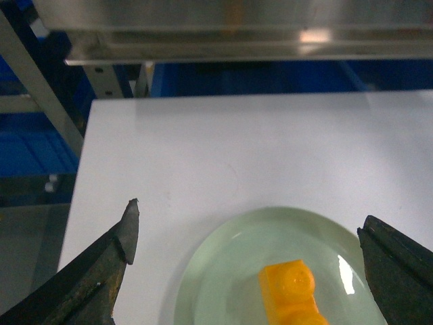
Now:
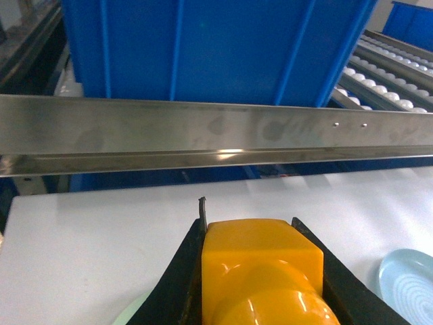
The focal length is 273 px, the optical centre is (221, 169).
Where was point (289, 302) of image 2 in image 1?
out of view
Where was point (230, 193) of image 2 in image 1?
[342, 106]
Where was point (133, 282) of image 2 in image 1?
[222, 202]
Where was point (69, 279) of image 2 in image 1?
[150, 191]
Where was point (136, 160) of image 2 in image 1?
[228, 44]
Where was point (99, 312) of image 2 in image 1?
[184, 230]
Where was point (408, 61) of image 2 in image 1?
out of view
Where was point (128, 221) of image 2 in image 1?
[214, 132]
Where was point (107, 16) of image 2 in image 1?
out of view
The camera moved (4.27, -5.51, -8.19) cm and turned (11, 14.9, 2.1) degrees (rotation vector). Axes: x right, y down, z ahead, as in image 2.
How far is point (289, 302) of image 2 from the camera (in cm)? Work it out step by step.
Match in image 1: out of view, so can't triangulate
Estimated depth ≈ 6.0 cm
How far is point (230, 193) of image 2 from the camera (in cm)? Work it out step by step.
Match in image 1: (342, 106)
Lens distortion: small
Without the rotation = (342, 106) rotated by (-11, -14.9, -2.1) degrees = (261, 160)
Parallax in y = 160 - 193 = -33 px
Pixels from centre = 160 - 169 = -9 px
Depth = (focal length * move down - pixels from centre * move ahead) / parallax = (273 * (-5.51) - (-9) * (-8.19)) / (-33) = (-1504.23 - 73.71) / (-33) = -1577.94 / (-33) = 47.8 cm
